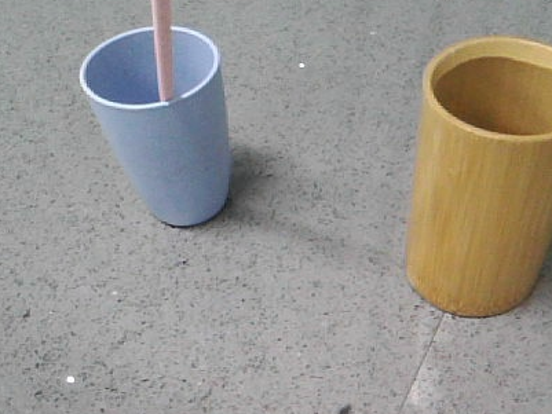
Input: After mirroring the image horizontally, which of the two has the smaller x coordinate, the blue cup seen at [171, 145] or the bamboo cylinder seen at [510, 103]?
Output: The bamboo cylinder.
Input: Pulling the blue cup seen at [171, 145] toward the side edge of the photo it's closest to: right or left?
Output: Left.
